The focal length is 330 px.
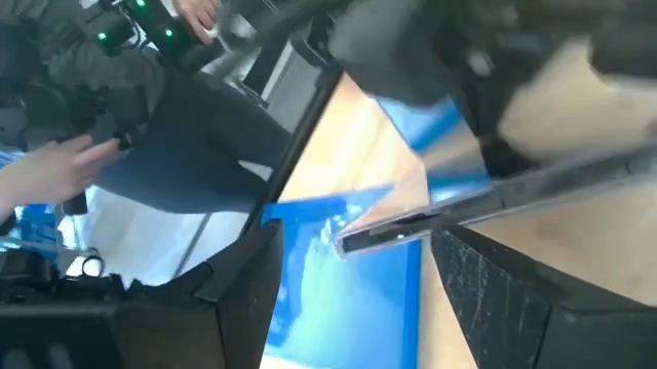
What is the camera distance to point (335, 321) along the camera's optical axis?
0.256 m

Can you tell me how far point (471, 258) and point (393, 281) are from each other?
0.524ft

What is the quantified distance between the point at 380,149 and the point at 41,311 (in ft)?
0.912

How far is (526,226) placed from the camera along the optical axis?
19.8 centimetres

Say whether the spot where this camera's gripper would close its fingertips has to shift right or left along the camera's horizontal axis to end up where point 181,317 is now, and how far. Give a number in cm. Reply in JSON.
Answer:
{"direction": "left", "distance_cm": 3.2}

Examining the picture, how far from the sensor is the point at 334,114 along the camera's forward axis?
358mm

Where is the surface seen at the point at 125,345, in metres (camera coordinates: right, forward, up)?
(-0.022, 0.036, -0.017)

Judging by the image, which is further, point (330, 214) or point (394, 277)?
point (330, 214)

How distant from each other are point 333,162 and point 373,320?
154 mm

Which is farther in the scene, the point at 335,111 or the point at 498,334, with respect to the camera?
the point at 335,111

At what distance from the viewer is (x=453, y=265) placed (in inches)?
3.67

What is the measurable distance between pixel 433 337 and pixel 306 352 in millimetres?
106

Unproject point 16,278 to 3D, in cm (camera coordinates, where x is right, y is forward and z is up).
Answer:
(-39.2, 41.6, -11.8)

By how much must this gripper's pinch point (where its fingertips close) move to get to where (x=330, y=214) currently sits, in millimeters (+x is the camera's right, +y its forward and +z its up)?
(-8, 192, -8)

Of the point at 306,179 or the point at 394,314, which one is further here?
the point at 306,179

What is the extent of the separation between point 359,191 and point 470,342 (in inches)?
8.21

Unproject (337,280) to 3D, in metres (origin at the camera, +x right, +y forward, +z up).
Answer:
(0.008, 0.269, -0.077)

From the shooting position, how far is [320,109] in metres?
0.362

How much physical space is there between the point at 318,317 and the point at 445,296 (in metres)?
0.105

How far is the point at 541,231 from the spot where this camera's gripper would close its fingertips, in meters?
0.141

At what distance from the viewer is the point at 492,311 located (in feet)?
0.249

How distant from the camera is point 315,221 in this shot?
30.9cm

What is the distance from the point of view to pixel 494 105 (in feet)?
0.400

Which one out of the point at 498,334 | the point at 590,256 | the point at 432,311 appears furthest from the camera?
the point at 432,311

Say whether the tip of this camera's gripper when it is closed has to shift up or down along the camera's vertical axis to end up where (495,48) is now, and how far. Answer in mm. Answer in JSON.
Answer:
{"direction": "up", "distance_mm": 66}

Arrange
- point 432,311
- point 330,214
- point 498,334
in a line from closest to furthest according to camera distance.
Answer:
point 498,334
point 432,311
point 330,214

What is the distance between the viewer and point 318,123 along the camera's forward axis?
36.4cm
